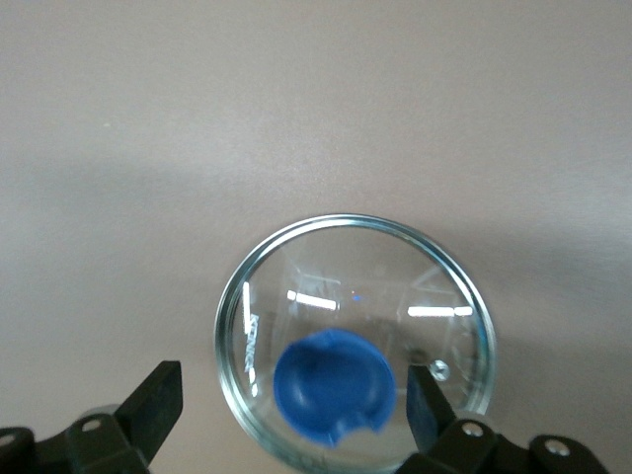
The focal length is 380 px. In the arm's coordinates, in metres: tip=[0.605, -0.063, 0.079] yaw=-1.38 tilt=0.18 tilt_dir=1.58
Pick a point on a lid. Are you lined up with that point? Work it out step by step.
Lid: at (343, 300)
Going straight down, the gripper lands at: (310, 359)
Error right in the image ≈ 0.012 m
Error up in the image ≈ 0.020 m
Image right, in the arm's axes = (cos(yaw), sin(yaw)) = (cos(-1.38), sin(-1.38)) = (0.190, -0.982)
Image up, in the arm's axes = (-sin(yaw), cos(yaw)) = (0.982, 0.190)
Move = error right · image right + error up · image up = 0.012 · (0.190, -0.982) + 0.020 · (0.982, 0.190) = (0.022, -0.008) m
Target = tip + move = (0.605, -0.063) + (0.022, -0.008) = (0.627, -0.071) m
Length of the move = √(0.022² + (-0.008)²) = 0.023 m
Lined up (within 0.02 m)? 0.023 ≥ 0.02, so no
